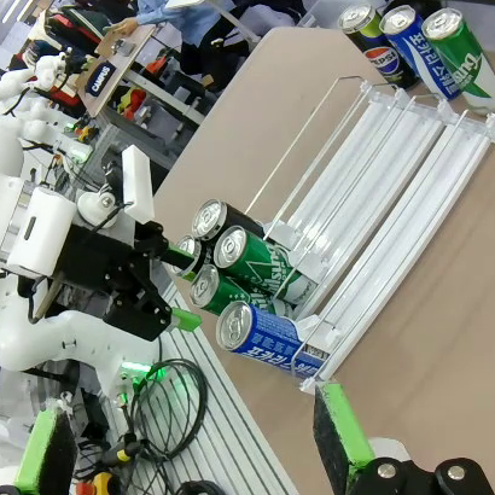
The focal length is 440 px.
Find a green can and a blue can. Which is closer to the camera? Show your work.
Green can: at (256, 262), depth ≈ 48.3 cm
Blue can: at (401, 22), depth ≈ 41.5 cm
Comparison: 41.5 < 48.3
Answer: blue can
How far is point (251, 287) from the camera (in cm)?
51.2
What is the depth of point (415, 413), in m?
0.40
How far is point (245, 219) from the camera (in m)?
0.55
